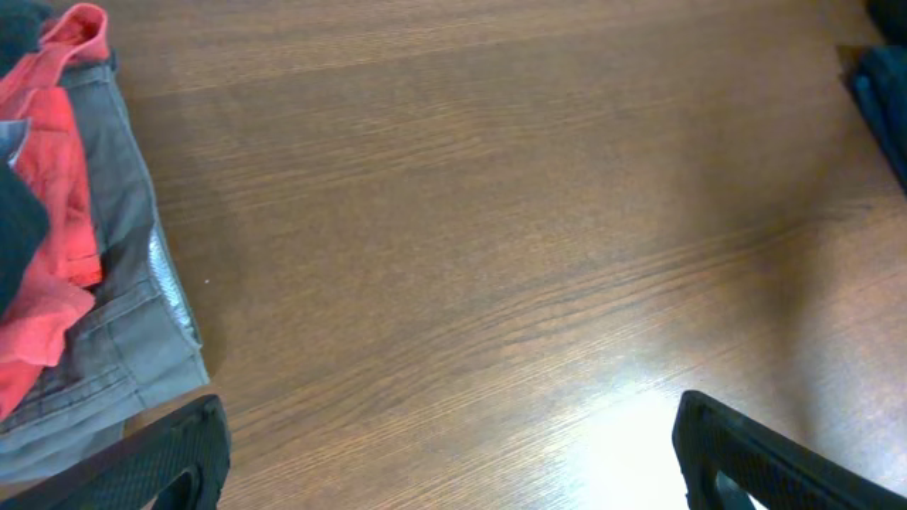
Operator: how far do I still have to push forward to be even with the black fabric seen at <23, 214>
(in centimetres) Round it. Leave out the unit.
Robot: 14
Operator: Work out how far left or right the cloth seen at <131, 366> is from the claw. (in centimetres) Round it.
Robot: 18 left
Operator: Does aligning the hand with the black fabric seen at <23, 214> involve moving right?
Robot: No.
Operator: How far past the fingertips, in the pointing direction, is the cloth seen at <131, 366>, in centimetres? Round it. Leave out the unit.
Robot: 13
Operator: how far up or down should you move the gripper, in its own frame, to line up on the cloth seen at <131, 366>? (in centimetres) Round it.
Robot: 9 down
